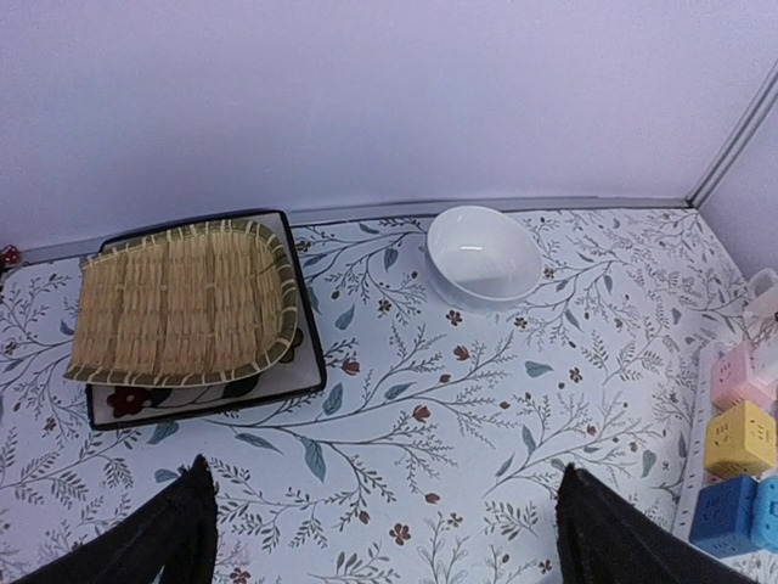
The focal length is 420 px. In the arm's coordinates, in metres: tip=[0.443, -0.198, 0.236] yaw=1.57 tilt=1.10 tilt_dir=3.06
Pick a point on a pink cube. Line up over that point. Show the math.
Pink cube: at (733, 382)
Spot straight below the gripper: (337, 536)
Offset right in the picture ≈ 0.404 m
Offset up in the picture ≈ 0.103 m
Picture right, in the arm's axes = (cos(yaw), sin(yaw)) = (cos(1.57), sin(1.57)) = (0.001, 1.000)
Picture up, in the arm's axes = (-sin(yaw), cos(yaw)) = (-1.000, 0.001)
Move = offset right × picture right + offset up × picture up = 0.404 × (0.001, 1.000) + 0.103 × (-1.000, 0.001) = (-0.103, 0.404) m
Target = tip + move = (0.443, -0.198) + (-0.103, 0.404) = (0.340, 0.206) m
Distance to move = √((-0.103)² + 0.404²) = 0.417 m
Lined up before moving (within 0.02 m)? 0.417 ≥ 0.02, so no
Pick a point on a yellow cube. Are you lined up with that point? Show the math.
Yellow cube: at (725, 455)
Spot straight below the gripper: (337, 536)
Offset right in the picture ≈ 0.359 m
Offset up in the picture ≈ 0.028 m
Picture right, in the arm's axes = (cos(yaw), sin(yaw)) = (cos(1.57), sin(1.57)) = (0.001, 1.000)
Picture up, in the arm's axes = (-sin(yaw), cos(yaw)) = (-1.000, 0.001)
Move = offset right × picture right + offset up × picture up = 0.359 × (0.001, 1.000) + 0.028 × (-1.000, 0.001) = (-0.028, 0.359) m
Target = tip + move = (0.443, -0.198) + (-0.028, 0.359) = (0.415, 0.161) m
Distance to move = √((-0.028)² + 0.359²) = 0.360 m
Lined up (within 0.02 m)? 0.360 ≥ 0.02, so no
